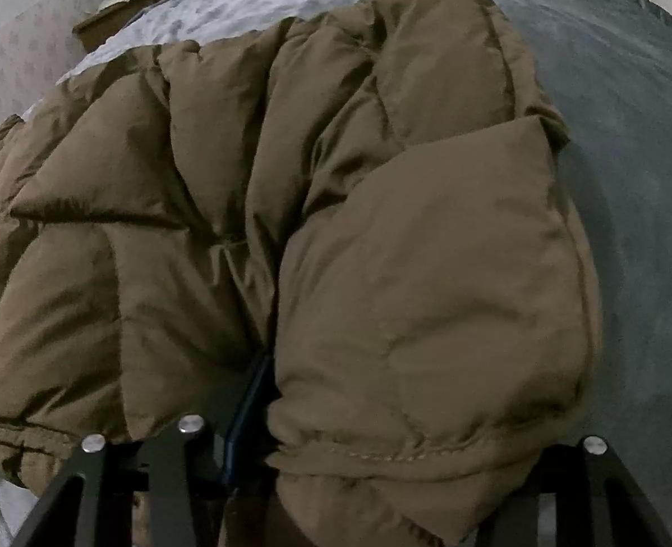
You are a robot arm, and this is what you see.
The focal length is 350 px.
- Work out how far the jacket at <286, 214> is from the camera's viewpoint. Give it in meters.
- Maybe 0.130 meters.
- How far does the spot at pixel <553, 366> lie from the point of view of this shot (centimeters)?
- Looks like 5.9 centimeters.
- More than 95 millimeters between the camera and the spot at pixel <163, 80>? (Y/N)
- Y
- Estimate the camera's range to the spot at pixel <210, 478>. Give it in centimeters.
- Close to 6.7 centimeters.
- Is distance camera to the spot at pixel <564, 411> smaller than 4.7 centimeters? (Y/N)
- N
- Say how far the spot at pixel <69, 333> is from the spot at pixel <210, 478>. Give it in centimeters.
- Somewhere around 8.8 centimeters.
